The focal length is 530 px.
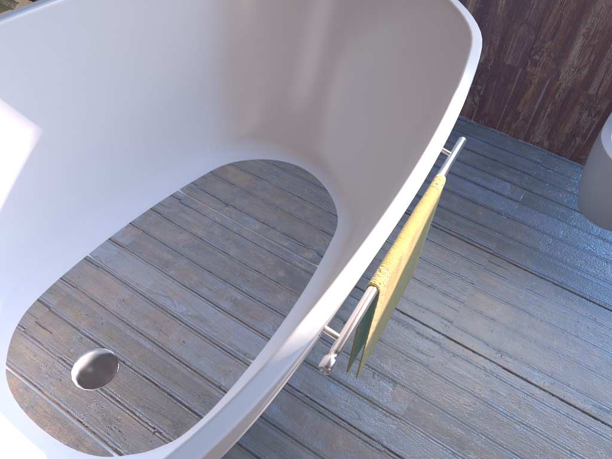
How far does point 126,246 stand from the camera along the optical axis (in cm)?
172

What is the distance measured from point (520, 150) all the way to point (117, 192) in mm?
1581

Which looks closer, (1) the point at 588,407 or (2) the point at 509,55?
(1) the point at 588,407

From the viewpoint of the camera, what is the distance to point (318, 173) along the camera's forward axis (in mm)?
2006

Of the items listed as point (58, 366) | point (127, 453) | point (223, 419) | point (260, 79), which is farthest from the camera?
point (260, 79)

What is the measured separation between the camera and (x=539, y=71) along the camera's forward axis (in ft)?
6.63

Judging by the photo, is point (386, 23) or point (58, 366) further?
point (386, 23)

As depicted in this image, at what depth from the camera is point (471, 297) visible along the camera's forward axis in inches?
65.6

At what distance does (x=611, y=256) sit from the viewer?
182 cm

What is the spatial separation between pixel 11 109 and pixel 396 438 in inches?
53.1

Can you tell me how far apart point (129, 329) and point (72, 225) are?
1.36 feet

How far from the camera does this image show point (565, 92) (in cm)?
201

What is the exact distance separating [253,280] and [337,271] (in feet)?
0.87

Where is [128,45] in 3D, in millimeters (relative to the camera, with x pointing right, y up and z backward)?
(-556, 575, -1657)

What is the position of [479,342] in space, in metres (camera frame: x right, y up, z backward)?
(0.51, -0.33, -1.56)

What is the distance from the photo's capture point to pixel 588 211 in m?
1.86

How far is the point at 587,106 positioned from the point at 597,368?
1.01 m

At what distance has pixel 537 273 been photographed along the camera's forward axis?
175 cm

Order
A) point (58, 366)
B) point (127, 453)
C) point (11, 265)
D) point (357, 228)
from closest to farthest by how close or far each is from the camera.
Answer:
point (127, 453) → point (58, 366) → point (11, 265) → point (357, 228)

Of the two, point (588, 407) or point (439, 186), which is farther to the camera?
point (588, 407)

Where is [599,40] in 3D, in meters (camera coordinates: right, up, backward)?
(1.02, 0.66, -1.84)

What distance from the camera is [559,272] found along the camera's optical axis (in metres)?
1.76

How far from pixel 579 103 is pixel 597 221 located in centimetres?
47
